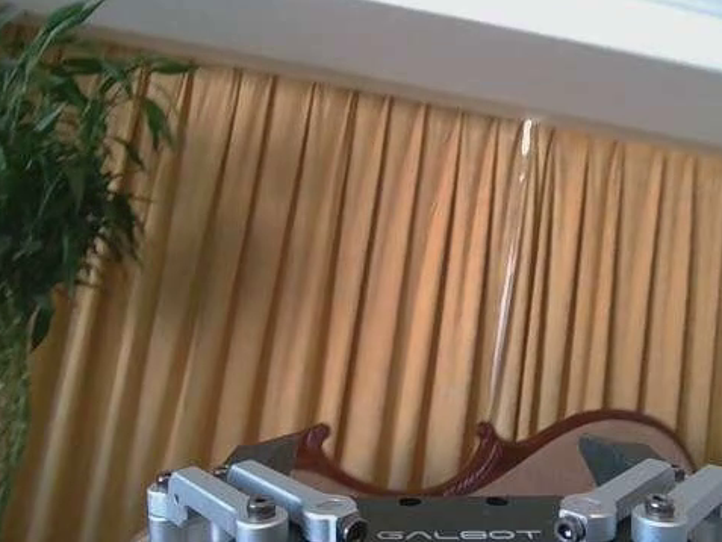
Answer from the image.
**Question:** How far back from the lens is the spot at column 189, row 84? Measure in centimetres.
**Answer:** From the viewpoint of this photo, the spot at column 189, row 84 is 267.5 cm away.

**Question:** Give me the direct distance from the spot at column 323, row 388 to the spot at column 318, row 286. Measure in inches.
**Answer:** Straight-line distance, the spot at column 323, row 388 to the spot at column 318, row 286: 17.2 in.

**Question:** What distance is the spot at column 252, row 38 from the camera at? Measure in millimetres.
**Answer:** The spot at column 252, row 38 has a depth from the camera of 2351 mm.

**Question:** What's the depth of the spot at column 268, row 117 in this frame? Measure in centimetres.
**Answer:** The camera sees the spot at column 268, row 117 at a depth of 273.5 cm.

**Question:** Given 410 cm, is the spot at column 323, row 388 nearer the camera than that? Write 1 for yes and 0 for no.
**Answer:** 1

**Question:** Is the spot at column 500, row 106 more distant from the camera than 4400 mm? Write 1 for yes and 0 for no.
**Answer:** 0

